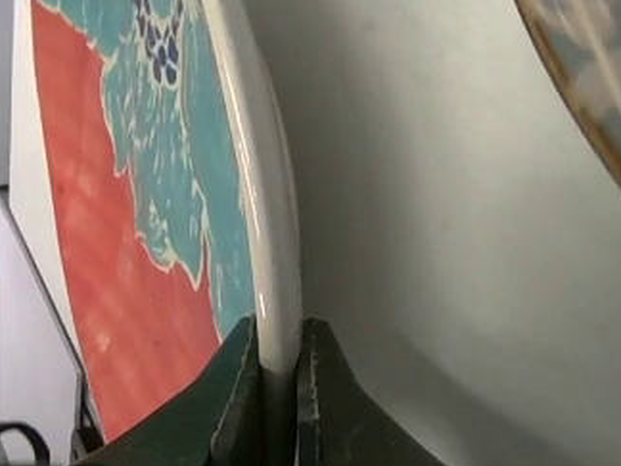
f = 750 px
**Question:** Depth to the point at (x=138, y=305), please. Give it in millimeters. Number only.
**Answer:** 259

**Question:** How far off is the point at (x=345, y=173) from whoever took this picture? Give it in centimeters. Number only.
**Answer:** 17.5

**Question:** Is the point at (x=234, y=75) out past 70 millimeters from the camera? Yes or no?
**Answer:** Yes

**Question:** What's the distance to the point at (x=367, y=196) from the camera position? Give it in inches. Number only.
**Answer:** 6.7

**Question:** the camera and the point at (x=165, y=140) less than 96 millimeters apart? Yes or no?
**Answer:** No

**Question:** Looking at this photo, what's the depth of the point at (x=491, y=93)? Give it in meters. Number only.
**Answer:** 0.135

